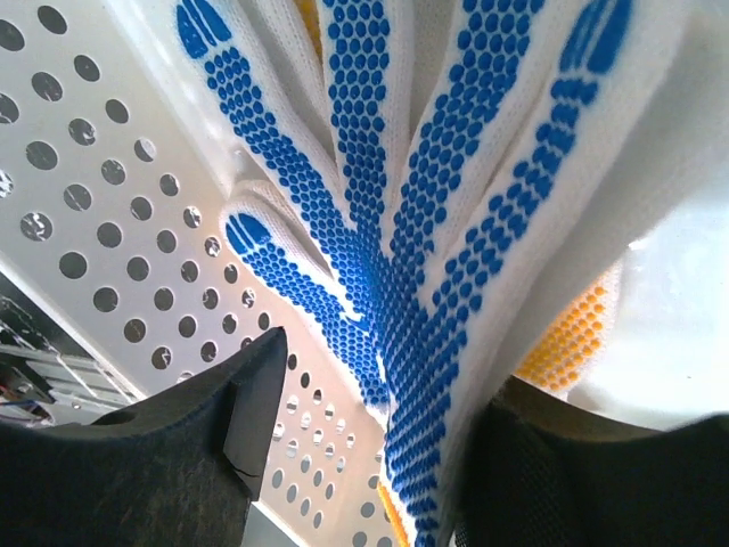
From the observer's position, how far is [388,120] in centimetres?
11.6

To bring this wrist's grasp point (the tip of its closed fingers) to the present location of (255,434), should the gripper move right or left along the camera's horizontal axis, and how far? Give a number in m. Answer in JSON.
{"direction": "left", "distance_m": 0.024}

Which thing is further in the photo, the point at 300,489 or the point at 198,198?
the point at 300,489

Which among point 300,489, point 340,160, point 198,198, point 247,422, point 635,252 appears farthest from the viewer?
point 300,489

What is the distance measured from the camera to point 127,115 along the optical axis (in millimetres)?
156

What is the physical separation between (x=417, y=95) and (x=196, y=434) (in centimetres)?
9.3

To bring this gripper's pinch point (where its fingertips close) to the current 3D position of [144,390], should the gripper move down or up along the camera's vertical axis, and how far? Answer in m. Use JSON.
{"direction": "down", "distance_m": 0.021}

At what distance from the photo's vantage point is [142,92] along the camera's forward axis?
0.529ft

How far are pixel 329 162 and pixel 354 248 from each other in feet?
0.097

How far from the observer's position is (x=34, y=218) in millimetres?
131

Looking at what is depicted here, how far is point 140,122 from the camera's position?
0.528ft

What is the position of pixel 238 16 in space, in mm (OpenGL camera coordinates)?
(-33, 68, -115)

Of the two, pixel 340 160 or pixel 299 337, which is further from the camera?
pixel 299 337

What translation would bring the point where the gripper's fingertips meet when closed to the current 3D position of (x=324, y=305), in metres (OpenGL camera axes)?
(-0.015, 0.008, -0.036)

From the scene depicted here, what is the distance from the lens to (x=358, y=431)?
27.8cm

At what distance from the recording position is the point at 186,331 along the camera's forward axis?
0.175 metres

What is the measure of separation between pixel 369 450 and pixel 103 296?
18.6 cm

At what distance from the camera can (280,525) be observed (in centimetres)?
21.5

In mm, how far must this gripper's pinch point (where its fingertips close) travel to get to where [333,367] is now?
113

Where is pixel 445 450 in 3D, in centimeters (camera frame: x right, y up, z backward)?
(1.7, -3.6, -9.3)

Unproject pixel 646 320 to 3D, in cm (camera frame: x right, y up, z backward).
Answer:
(10.7, -1.6, -16.8)

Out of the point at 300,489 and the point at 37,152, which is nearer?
the point at 37,152

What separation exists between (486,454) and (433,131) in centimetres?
7.1

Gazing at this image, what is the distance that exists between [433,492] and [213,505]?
0.046m

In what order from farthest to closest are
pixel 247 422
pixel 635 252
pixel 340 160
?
pixel 635 252, pixel 340 160, pixel 247 422

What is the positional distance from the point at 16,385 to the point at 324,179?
500mm

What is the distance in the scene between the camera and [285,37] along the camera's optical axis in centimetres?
11.6
